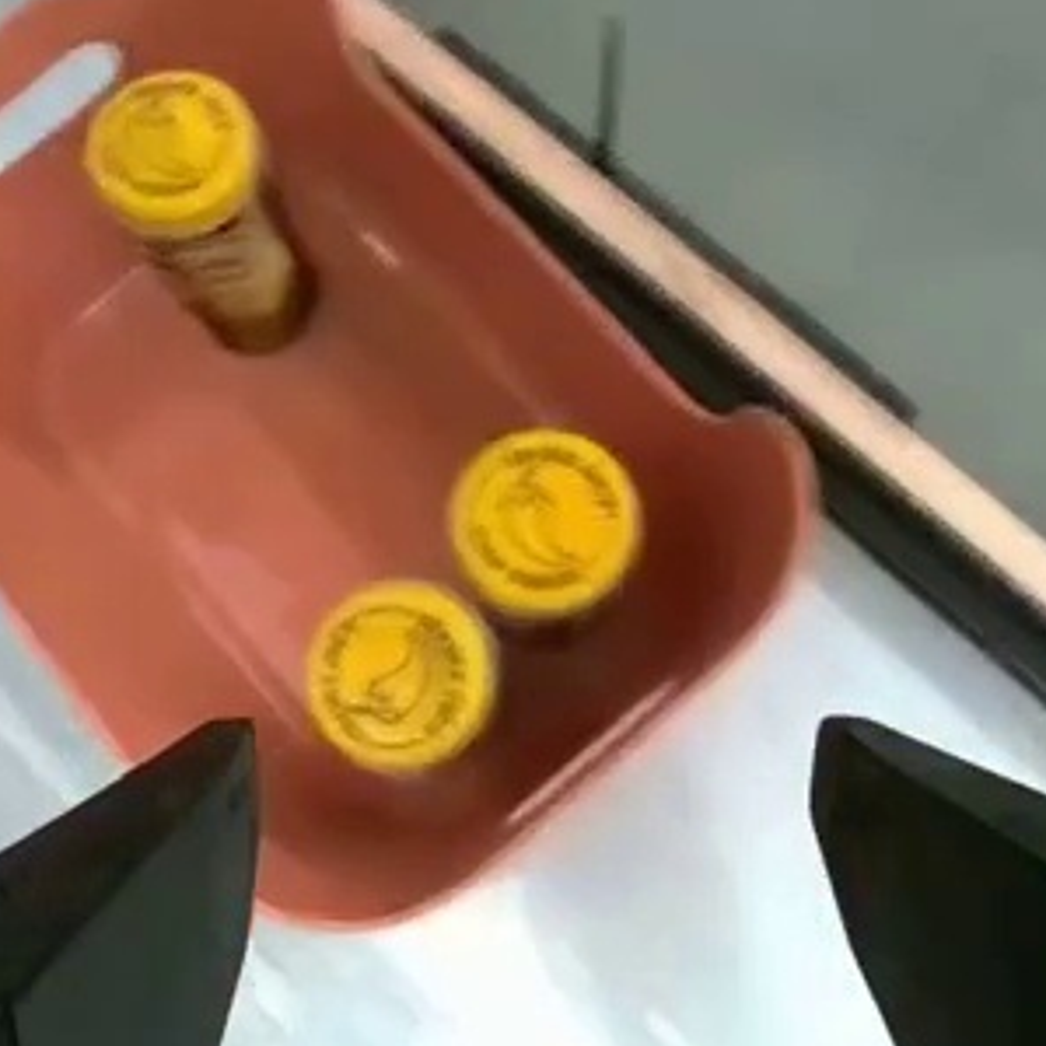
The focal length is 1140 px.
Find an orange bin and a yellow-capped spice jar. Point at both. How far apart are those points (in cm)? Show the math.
Orange bin: pixel (180, 484), depth ≈ 43.0 cm
Yellow-capped spice jar: pixel (169, 152), depth ≈ 32.8 cm
Offset across the image ≈ 9.1 cm
Depth offset = 43.0 − 32.8 = 10.2 cm
Straight-line distance = √(offset across the image² + depth offset²) = √(9.1² + 10.2²) = 13.7 cm
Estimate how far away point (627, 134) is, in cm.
142.1
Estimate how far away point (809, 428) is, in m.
0.407
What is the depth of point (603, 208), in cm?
43.6
